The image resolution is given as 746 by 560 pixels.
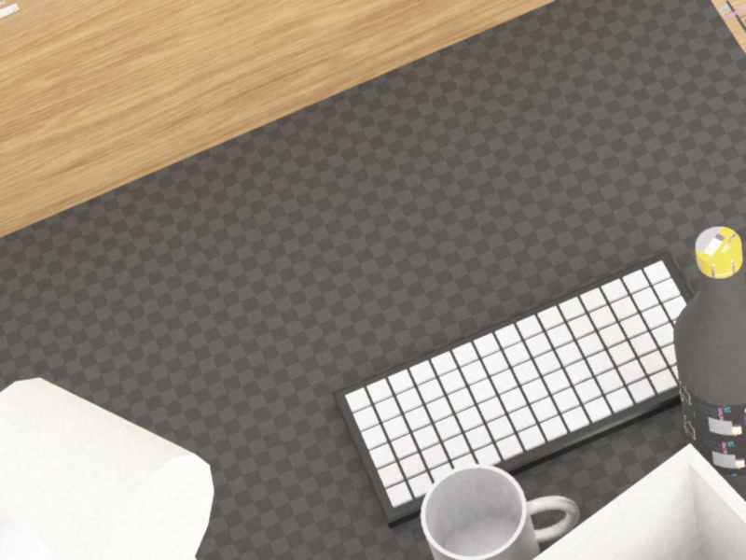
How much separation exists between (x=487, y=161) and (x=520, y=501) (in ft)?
1.221

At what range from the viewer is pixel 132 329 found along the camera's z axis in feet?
6.064

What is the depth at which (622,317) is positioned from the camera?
68.67 inches

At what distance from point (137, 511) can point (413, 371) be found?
582mm

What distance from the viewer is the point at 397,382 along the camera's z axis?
1751 millimetres

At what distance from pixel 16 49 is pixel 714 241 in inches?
24.93

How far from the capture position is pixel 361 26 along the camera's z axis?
1887 millimetres

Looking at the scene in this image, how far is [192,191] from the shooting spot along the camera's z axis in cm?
191.6

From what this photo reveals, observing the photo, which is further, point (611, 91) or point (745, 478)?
point (611, 91)

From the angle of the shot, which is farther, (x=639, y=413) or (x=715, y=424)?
(x=639, y=413)

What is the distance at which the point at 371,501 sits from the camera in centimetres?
171.6

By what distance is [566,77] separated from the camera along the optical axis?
1.906m

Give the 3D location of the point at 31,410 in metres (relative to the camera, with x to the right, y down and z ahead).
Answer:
(-0.197, 0.075, 1.237)

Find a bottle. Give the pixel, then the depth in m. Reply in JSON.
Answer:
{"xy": [715, 357], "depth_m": 1.495}

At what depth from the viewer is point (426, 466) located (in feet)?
5.604

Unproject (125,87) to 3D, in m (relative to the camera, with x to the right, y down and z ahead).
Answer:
(-0.211, -0.164, 1.837)

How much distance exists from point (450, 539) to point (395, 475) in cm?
6.9

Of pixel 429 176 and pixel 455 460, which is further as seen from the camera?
pixel 429 176

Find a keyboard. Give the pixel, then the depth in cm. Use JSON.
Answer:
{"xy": [521, 387], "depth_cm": 173.0}
